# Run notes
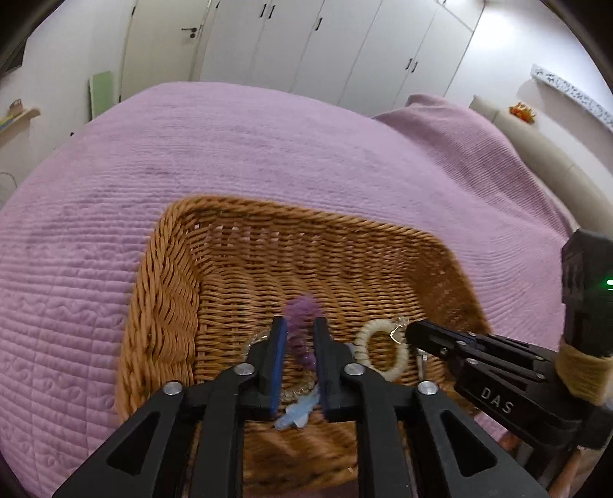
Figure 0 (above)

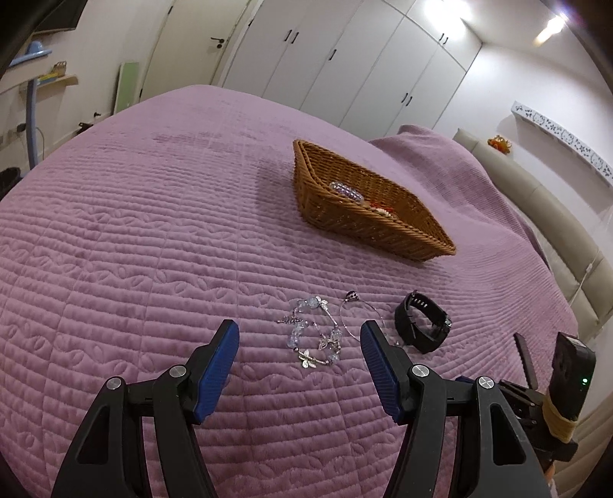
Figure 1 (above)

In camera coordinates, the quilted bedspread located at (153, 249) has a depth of 6.5 in.
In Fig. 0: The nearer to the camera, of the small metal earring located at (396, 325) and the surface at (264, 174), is the small metal earring located at (396, 325).
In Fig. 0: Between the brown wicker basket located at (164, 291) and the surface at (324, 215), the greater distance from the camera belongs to the surface at (324, 215).
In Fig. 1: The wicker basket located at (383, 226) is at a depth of 10.8 in.
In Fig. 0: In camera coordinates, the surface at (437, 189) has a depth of 24.7 in.
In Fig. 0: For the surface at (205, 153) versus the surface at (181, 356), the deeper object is the surface at (205, 153).
